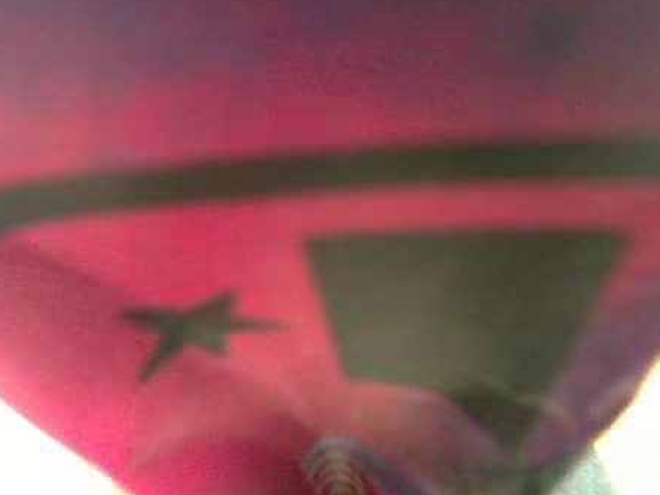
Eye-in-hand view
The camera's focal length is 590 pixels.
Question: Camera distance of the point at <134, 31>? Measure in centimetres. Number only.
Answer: 7.7

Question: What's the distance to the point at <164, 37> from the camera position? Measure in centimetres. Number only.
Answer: 7.7

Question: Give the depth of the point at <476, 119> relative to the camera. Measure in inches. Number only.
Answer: 3.2

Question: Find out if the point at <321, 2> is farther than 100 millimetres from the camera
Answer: No

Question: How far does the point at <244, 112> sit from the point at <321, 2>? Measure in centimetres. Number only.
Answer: 1.8

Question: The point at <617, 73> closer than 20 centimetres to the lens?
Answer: Yes

